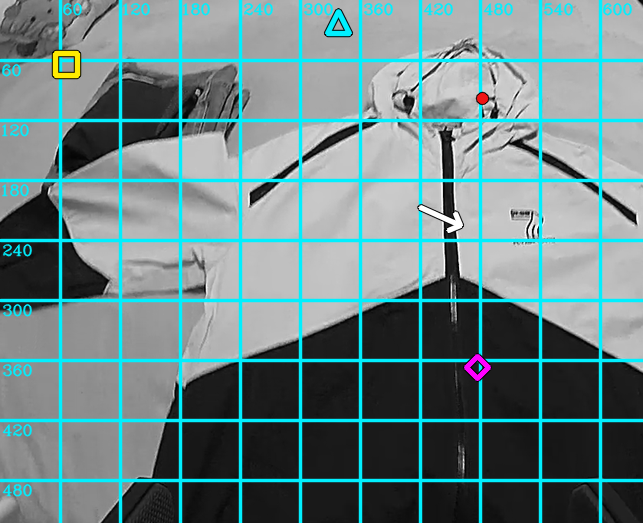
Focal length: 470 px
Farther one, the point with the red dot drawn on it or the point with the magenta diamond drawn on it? point with the red dot drawn on it
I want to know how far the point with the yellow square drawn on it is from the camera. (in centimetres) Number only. 95.1
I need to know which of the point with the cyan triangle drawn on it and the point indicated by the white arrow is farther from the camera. point with the cyan triangle drawn on it
